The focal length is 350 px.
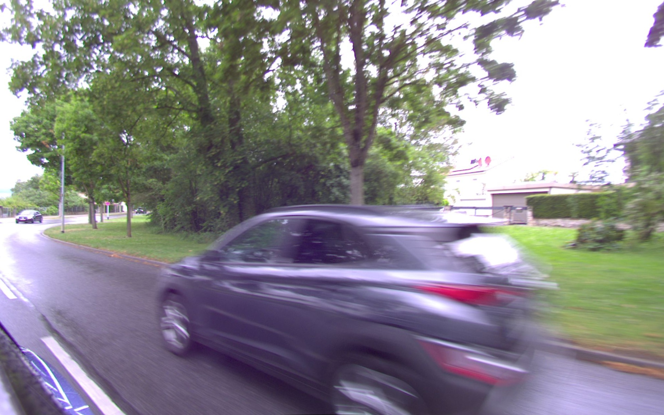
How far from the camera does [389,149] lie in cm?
1231

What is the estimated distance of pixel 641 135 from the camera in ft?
37.8

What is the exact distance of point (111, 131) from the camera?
12.8 meters

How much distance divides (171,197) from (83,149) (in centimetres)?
514

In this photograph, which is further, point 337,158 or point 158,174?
point 158,174

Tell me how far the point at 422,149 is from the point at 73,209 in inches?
3187

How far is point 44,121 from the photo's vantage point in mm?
24024

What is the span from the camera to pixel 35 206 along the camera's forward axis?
57746mm

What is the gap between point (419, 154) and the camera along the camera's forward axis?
47.5ft

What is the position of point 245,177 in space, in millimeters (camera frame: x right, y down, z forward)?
(-3156, -1103, 13383)

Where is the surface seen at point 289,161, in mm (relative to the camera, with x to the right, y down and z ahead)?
(-1941, -2293, 18075)

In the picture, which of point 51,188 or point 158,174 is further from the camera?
point 51,188

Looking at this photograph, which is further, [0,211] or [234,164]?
[0,211]

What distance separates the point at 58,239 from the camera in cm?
1974

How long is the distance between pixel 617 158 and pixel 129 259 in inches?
675

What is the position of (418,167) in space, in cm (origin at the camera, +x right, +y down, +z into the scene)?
(403, -163, 1508)

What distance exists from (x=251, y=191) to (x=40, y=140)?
19120 millimetres

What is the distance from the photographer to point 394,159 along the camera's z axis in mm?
12455

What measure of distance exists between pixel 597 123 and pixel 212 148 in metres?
14.5

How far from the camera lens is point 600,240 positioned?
12.9 meters

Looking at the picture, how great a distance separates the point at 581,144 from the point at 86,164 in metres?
24.0

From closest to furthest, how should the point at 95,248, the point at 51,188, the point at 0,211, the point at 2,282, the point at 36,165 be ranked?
1. the point at 2,282
2. the point at 95,248
3. the point at 36,165
4. the point at 0,211
5. the point at 51,188

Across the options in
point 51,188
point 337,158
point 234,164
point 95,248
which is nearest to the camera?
point 337,158
